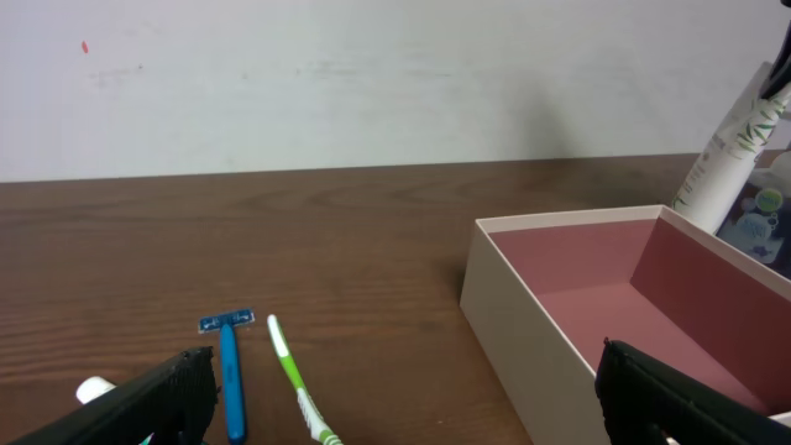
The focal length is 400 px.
- Is the horizontal gap from the box at pixel x=619, y=273 to the right edge bigger than half the image width?
= no
- A puck slides from the box at pixel x=619, y=273 horizontally toward the right border of the image. Will it go over the image's central vertical line?
= no
